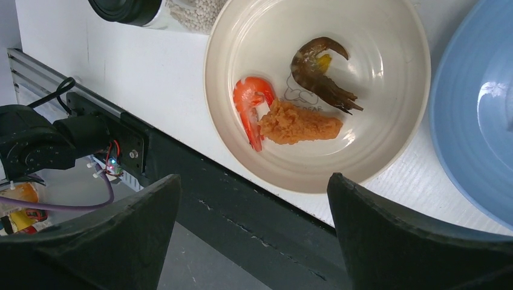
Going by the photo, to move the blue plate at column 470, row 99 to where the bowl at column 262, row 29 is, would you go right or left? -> left
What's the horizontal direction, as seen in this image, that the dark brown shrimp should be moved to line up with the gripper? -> left
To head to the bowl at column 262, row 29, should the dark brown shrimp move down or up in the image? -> up
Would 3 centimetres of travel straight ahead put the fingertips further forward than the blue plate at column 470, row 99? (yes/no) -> no
